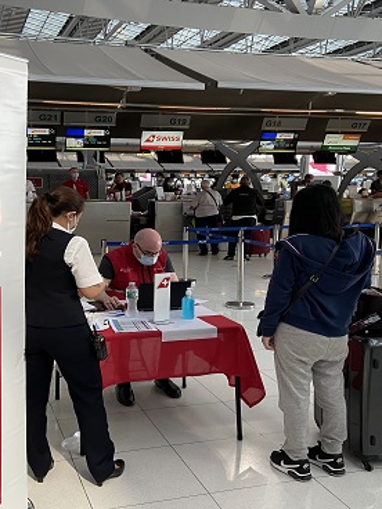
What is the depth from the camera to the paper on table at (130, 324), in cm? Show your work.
Edge pixels: (110, 325), (153, 325)
Real size across the view ~ 26.3 cm
Size in the image = 153 - 110 = 43 px
Focal length ~ 550 px
Distance from the camera = focal length * real size / size in the image = 550 * 26.3 / 43 = 336.4 cm
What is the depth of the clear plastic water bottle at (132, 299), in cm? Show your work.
Edge pixels: (132, 281), (132, 316)
Real size across the view ~ 22.0 cm
Size in the image = 316 - 281 = 35 px
Distance from the camera = focal length * real size / size in the image = 550 * 22.0 / 35 = 345.7 cm
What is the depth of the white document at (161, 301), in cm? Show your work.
Edge pixels: (162, 273), (161, 323)
Real size across the view ~ 31.5 cm
Size in the image = sqrt((162 - 161)**2 + (323 - 273)**2) = 50 px
Distance from the camera = focal length * real size / size in the image = 550 * 31.5 / 50 = 346.5 cm
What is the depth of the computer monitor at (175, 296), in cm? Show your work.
Edge pixels: (138, 288), (191, 285)
Real size across the view ~ 35.2 cm
Size in the image = sqrt((191 - 138)**2 + (288 - 285)**2) = 53 px
Distance from the camera = focal length * real size / size in the image = 550 * 35.2 / 53 = 365.3 cm
